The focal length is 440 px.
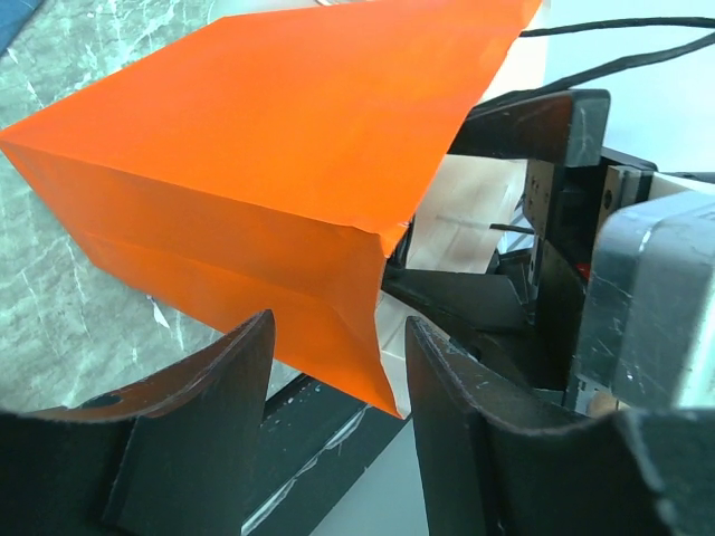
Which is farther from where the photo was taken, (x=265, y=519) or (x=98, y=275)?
(x=265, y=519)

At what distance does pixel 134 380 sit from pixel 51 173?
16.9cm

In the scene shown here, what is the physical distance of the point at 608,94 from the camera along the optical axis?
0.12 meters

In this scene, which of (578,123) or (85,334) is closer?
(578,123)

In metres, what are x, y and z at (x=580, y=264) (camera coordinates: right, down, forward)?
(0.081, -0.002, 0.156)

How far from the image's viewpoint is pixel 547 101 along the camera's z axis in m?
0.13

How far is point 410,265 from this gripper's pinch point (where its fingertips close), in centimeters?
13.4

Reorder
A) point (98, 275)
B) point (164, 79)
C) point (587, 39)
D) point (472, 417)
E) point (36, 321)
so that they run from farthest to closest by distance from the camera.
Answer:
point (587, 39), point (98, 275), point (36, 321), point (164, 79), point (472, 417)

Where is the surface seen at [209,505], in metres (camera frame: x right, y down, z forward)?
(-0.029, 0.047, 0.087)

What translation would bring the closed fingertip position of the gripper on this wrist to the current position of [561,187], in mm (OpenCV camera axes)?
(87, -51, 23)

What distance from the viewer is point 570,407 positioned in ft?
0.50

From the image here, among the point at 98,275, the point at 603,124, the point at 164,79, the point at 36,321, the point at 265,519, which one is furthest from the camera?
the point at 265,519

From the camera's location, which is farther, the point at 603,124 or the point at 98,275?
the point at 98,275

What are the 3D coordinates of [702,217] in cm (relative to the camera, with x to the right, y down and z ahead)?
(6.5, -1.0, 8.1)

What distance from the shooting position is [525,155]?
0.15 metres

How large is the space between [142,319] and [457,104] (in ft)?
0.97

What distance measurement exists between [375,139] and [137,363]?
0.926 feet

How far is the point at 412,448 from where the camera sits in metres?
0.50

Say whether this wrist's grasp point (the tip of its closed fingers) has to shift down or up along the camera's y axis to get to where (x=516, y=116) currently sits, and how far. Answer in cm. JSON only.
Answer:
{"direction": "up", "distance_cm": 7.1}

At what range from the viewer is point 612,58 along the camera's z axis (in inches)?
24.10

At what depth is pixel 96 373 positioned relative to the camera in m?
0.32

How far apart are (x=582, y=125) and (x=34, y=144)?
26.9 cm

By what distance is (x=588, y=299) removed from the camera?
9.4 centimetres

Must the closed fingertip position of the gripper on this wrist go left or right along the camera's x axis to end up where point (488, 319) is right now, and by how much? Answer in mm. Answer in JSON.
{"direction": "right", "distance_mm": 66}

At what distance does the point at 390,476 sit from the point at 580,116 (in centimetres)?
44.8

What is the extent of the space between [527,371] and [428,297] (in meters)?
0.07

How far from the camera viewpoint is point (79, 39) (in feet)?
1.15
